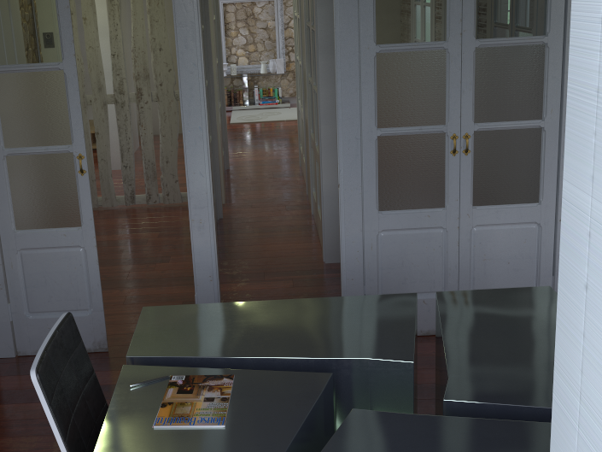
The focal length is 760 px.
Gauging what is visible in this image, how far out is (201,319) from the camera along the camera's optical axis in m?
3.04

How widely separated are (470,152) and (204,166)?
1390 mm

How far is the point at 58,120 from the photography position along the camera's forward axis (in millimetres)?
3829

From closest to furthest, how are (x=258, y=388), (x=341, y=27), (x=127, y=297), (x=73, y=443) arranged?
(x=73, y=443) < (x=258, y=388) < (x=341, y=27) < (x=127, y=297)

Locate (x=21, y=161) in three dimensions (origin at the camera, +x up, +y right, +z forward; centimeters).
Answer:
(34, -147, 388)

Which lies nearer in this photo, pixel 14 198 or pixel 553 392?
pixel 553 392

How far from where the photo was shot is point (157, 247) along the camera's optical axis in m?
5.86

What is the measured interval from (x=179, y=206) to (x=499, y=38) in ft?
12.5

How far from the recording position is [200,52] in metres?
3.75

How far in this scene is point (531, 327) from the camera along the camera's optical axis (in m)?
2.90

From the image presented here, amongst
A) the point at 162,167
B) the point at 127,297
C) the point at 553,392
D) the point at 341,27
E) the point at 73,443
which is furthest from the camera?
the point at 162,167

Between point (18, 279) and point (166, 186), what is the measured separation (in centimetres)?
291

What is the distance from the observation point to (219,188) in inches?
253

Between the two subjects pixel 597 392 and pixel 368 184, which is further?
pixel 368 184

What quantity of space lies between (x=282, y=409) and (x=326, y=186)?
9.74ft

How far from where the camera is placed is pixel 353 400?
9.06 feet

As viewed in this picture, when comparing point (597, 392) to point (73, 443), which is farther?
point (73, 443)

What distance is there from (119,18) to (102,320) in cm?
325

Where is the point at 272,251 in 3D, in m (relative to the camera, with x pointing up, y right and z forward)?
(-0.19, -0.21, 5.68)

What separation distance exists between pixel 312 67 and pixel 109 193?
2407mm

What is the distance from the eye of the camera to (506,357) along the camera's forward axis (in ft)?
8.82

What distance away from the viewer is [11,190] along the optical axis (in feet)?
12.9

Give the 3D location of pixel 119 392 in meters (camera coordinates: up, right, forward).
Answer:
(-0.55, -0.60, 2.53)
